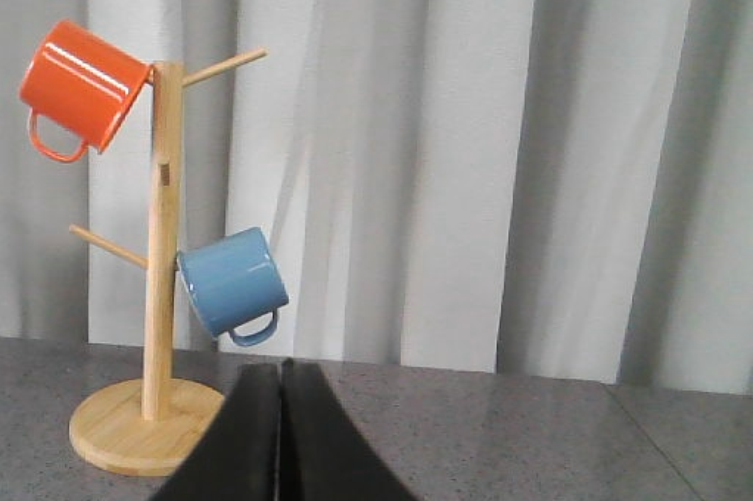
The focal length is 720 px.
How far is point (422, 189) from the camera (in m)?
0.682
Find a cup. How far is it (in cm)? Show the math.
Position in the image: (83, 81)
Endpoints: (26, 71), (119, 122)
Size in the image = sqrt((119 - 26)^2 + (122 - 71)^2) = 106 px
True size: about 6.8 cm
Depth = focal length * true size / size in the image = 720 * 6.8 / 106 = 46.2 cm
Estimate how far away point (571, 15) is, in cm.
64.7
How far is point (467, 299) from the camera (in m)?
0.708
